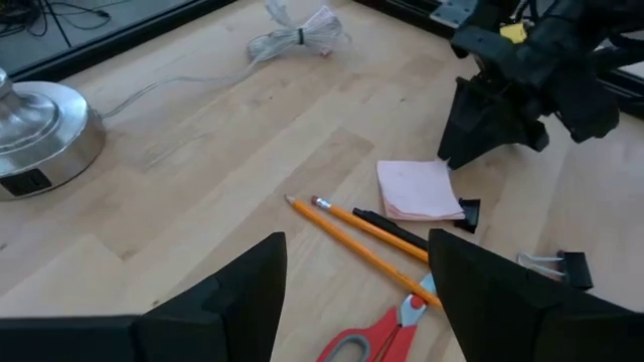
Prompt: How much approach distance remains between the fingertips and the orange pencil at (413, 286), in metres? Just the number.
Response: 0.124

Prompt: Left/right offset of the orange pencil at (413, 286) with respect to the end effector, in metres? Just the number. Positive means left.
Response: -0.061

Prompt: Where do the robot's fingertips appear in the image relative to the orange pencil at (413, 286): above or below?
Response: above

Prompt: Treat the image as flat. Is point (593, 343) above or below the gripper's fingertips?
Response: below

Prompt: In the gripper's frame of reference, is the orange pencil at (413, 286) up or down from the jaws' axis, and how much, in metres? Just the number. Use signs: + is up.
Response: -0.113

